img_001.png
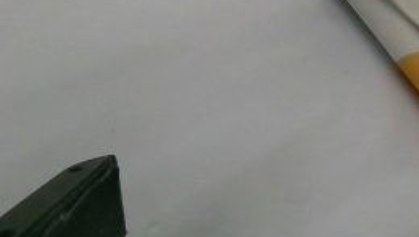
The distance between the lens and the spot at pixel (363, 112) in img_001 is 0.174 m.
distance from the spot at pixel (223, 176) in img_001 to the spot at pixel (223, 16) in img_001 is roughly 0.097 m
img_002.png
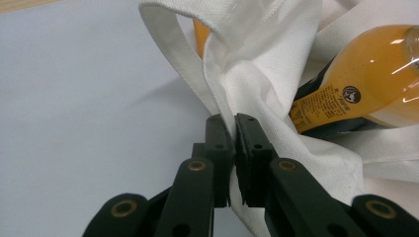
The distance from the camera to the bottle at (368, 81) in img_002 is 0.113 m.
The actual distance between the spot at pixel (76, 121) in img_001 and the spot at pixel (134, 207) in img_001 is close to 0.049 m.
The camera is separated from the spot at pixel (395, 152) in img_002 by 0.164 m.
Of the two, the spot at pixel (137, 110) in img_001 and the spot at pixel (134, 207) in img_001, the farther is the spot at pixel (137, 110) in img_001.
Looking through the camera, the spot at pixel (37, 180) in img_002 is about 0.177 m away.
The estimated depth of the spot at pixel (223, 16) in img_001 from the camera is 0.203 m.
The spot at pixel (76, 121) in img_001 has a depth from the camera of 0.165 m.
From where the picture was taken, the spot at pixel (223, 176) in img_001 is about 0.154 m away.
